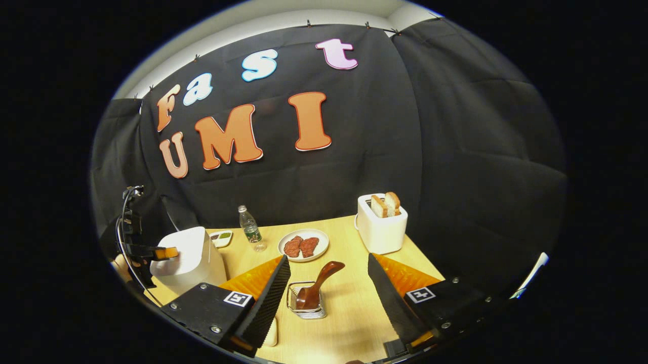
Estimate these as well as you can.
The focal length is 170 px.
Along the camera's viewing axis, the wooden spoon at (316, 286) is 27.7 cm out.
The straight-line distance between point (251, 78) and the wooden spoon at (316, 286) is 94.0 cm.
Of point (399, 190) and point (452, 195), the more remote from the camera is point (399, 190).
